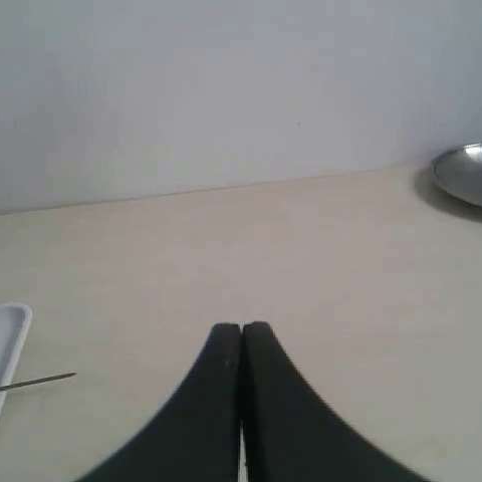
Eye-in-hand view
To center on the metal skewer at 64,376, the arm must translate left.
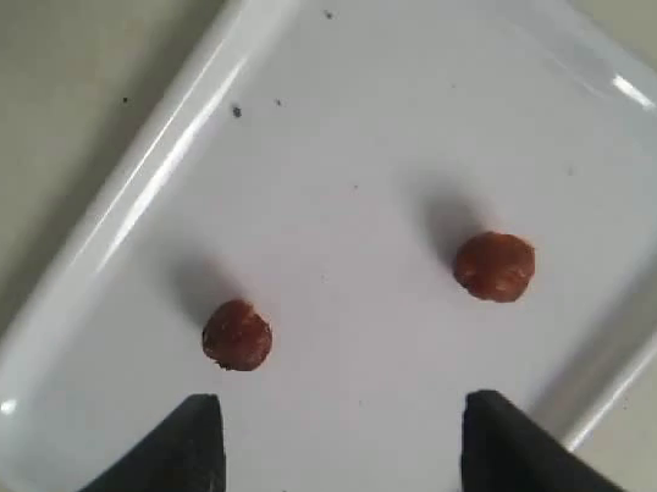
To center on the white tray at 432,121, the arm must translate right.
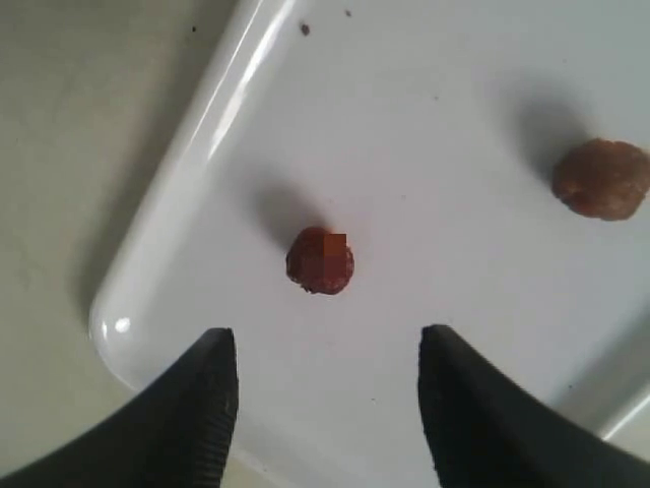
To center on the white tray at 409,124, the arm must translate right.
